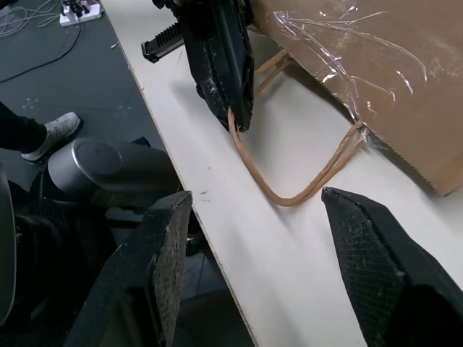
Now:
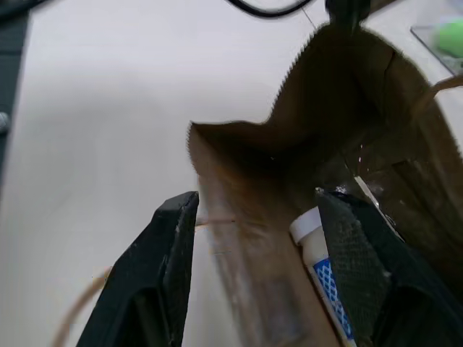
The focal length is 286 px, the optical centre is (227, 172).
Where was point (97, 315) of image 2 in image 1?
on the gripper
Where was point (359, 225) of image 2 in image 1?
on the gripper
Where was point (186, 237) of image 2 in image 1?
on the gripper
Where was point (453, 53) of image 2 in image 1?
out of view
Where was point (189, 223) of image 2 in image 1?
on the gripper
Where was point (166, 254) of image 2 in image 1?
on the gripper
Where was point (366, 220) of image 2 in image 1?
on the gripper
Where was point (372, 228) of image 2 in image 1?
on the gripper
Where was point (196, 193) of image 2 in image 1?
on the gripper
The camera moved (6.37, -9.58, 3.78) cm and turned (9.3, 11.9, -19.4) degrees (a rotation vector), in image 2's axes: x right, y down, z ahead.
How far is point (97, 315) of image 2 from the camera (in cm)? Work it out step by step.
In image 1: it moves with the camera, so can't triangulate
Depth ≈ 5.5 cm
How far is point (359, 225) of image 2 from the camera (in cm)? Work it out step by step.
In image 1: it moves with the camera, so can't triangulate
Depth ≈ 6.9 cm
